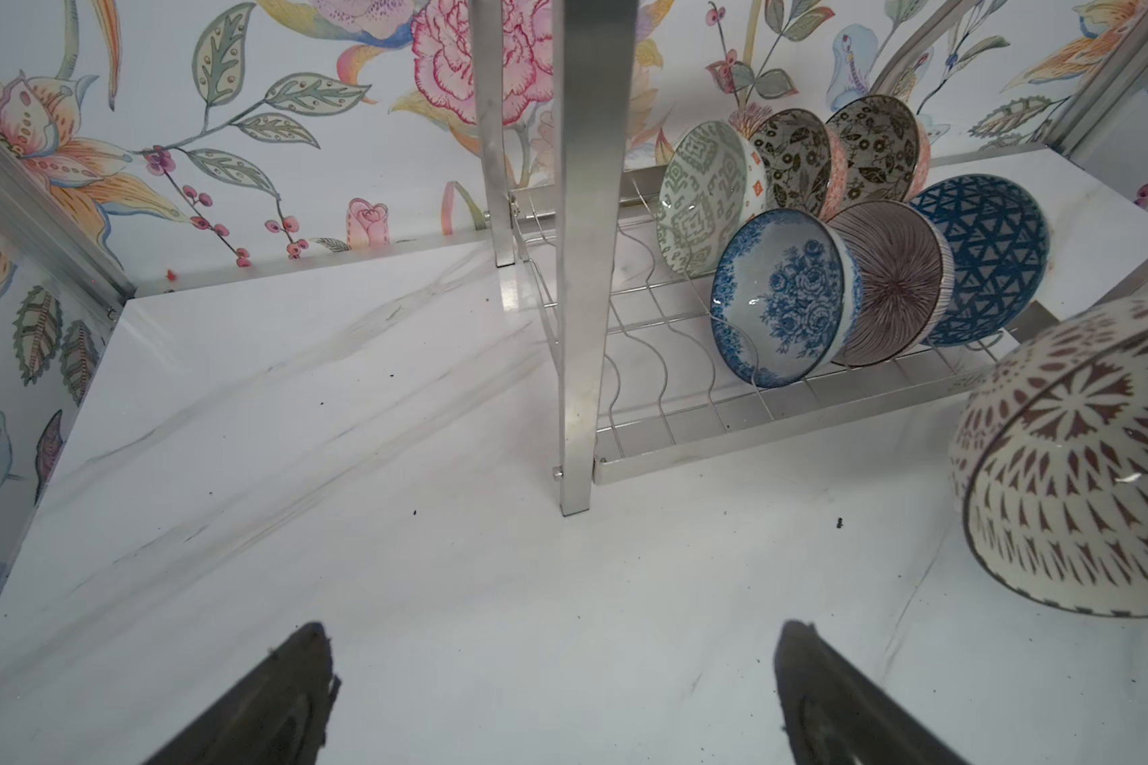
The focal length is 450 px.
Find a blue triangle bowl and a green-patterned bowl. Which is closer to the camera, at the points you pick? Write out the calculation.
Blue triangle bowl: pixel (991, 257), depth ≈ 31.6 cm
Green-patterned bowl: pixel (703, 195), depth ≈ 41.3 cm
Compare the depths: 31.6 < 41.3
Closer: blue triangle bowl
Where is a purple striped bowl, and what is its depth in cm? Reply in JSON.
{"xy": [894, 279], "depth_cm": 35.0}
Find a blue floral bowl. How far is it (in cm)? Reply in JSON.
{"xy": [781, 300], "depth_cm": 36.5}
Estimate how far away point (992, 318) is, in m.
0.317
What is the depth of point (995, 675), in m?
0.272
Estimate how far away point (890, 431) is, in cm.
36.1
